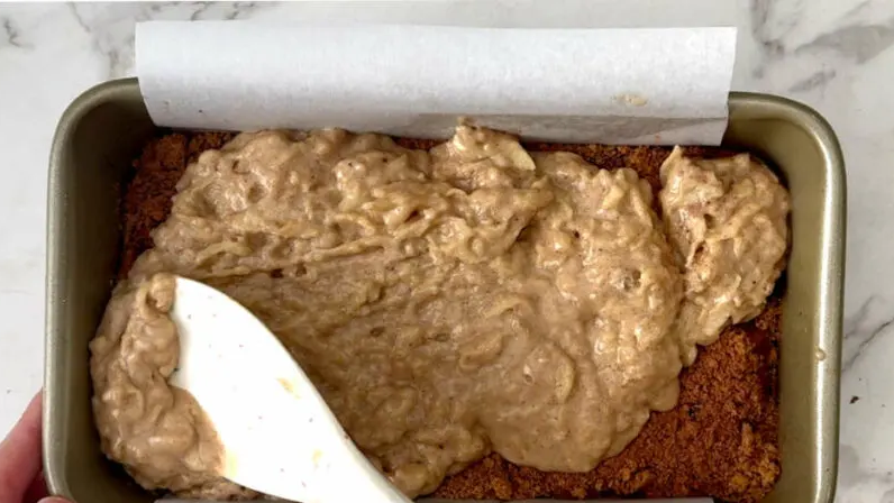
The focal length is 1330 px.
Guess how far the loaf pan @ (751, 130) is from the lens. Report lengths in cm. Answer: roughly 40.6 centimeters
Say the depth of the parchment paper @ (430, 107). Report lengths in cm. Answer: roughly 40.0 centimeters
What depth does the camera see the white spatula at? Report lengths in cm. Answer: roughly 38.2 centimeters
